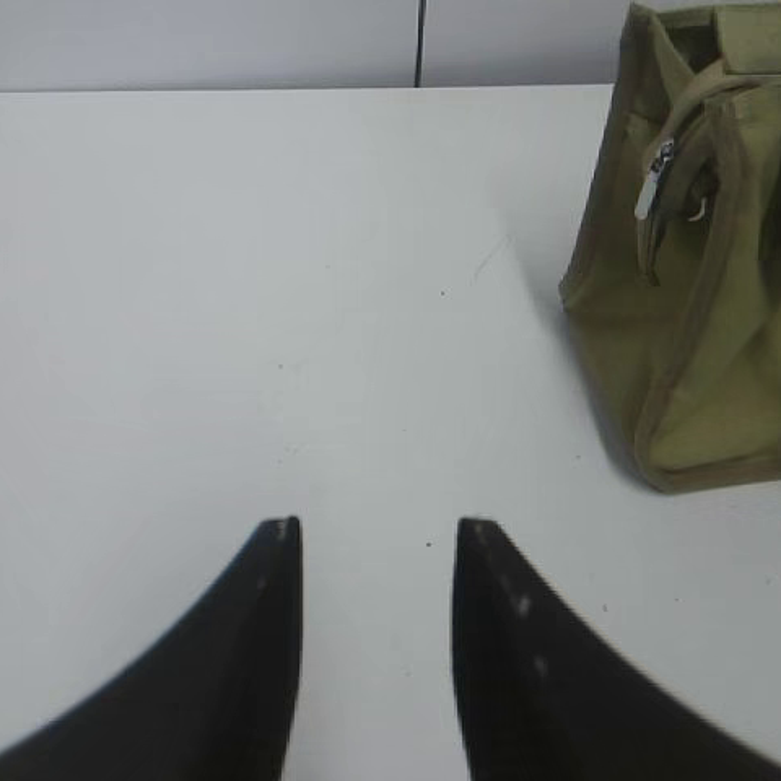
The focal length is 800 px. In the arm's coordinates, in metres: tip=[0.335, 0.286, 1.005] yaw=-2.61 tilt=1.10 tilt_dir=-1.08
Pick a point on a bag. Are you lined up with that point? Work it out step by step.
Bag: at (729, 309)
Spot straight below the gripper: below the picture
Error right in the picture ≈ 0.177 m
Error up in the picture ≈ 0.217 m
Picture right, in the arm's axes = (cos(yaw), sin(yaw)) = (cos(-2.61), sin(-2.61)) = (-0.862, -0.507)
Picture up, in the arm's axes = (-sin(yaw), cos(yaw)) = (0.507, -0.862)
Move = error right × picture right + error up × picture up = 0.177 × (-0.862, -0.507) + 0.217 × (0.507, -0.862) = (-0.043, -0.277) m
New position = tip + move = (0.335, 0.286) + (-0.043, -0.277) = (0.292, 0.009) m
Distance to move = √((-0.043)² + (-0.277)²) = 0.280 m
Lined up (within 0.02 m)? 0.280 ≥ 0.02, so no
